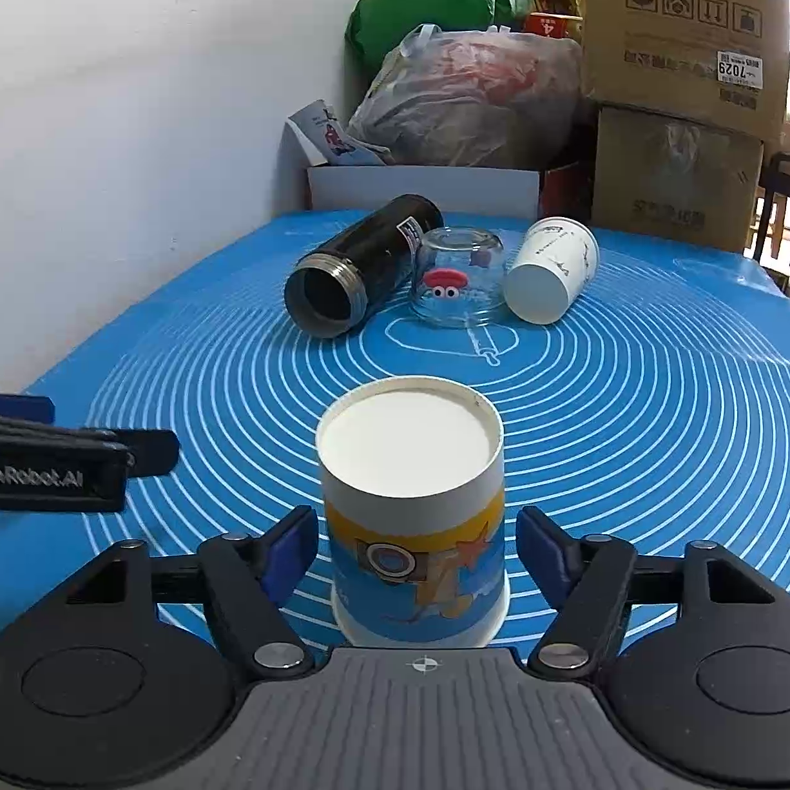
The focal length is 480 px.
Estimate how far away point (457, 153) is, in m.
0.606
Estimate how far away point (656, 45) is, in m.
0.390
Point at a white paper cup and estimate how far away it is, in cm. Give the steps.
Position in the image: (557, 259)
Edge pixels: (517, 255), (583, 286)
Apparent span = sqrt((583 - 517)^2 + (286 - 255)^2) = 73 px
True span ≈ 5.4 cm
Depth = focal length * true span / apparent span = 480 * 5.4 / 73 = 35.5 cm
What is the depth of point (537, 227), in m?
0.370
